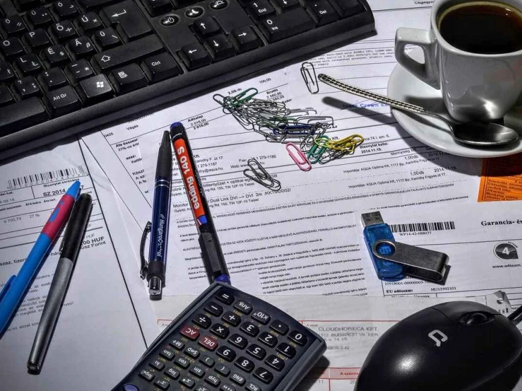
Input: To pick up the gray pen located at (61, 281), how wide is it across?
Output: 11 mm or so.
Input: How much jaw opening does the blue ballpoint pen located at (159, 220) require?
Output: 10 mm, roughly.
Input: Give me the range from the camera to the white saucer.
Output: Around 598 mm.
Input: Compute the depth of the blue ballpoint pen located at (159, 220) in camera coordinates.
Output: 571 mm or so.
